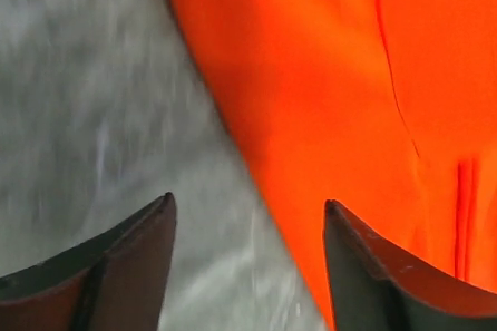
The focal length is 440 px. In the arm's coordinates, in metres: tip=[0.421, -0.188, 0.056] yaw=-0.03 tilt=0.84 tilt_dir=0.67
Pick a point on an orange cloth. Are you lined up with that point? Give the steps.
Orange cloth: at (352, 18)
Spot straight below the gripper: (186, 170)
Gap right in the picture: about 0.074 m
Gap up in the picture: about 0.057 m
Picture right, in the arm's axes = (cos(yaw), sin(yaw)) = (cos(-0.03), sin(-0.03)) = (1.000, -0.030)
Picture up, in the arm's axes = (-sin(yaw), cos(yaw)) = (0.030, 1.000)
Move = gap right * picture right + gap up * picture up = 0.074 * (1.000, -0.030) + 0.057 * (0.030, 1.000) = (0.076, 0.055) m
Goal = tip + move = (0.421, -0.188) + (0.076, 0.055) = (0.497, -0.133) m
Distance to move = sqrt(0.076^2 + 0.055^2) = 0.094 m
Lined up (within 0.02 m)? 0.094 >= 0.02, so no
